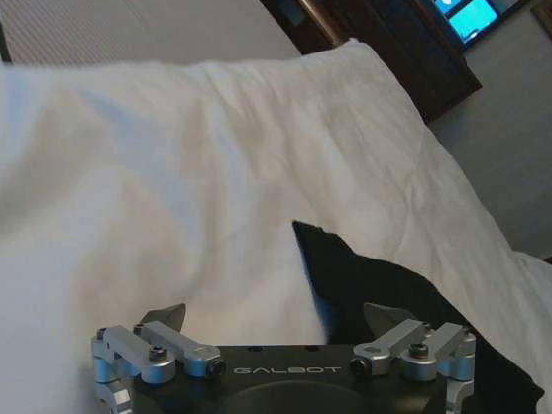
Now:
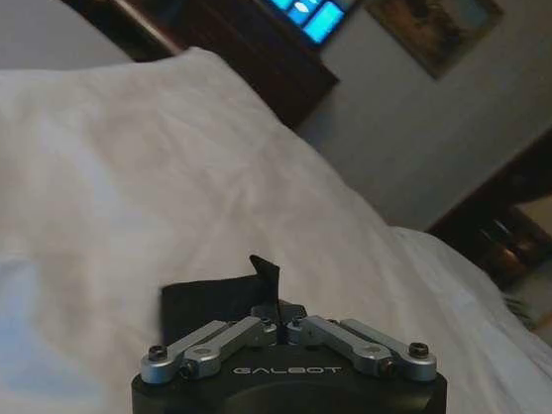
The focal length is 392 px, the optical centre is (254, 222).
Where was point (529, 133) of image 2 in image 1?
out of view
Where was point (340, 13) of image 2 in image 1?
[494, 11]
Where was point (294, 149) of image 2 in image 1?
[439, 155]
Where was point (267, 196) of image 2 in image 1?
[429, 199]
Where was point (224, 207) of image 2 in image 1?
[408, 203]
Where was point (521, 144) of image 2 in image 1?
out of view
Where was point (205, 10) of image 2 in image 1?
out of view
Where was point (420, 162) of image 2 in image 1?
[551, 188]
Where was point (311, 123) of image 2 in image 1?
[436, 125]
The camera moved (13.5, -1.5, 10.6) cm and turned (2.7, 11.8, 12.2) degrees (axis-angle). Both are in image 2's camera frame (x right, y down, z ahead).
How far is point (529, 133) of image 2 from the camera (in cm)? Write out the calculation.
Same point in image 1: out of view, so can't triangulate
Depth ~ 315.0 cm
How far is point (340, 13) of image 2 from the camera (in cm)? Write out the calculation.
Same point in image 1: (494, 11)
Lens distortion: small
Corrected for the turn = (494, 11) rotated by (-2.7, -11.8, -12.2) degrees = (349, 18)
Disparity in x = 349 - 340 = 9 px, too small to triangulate
Depth ~ 292.7 cm
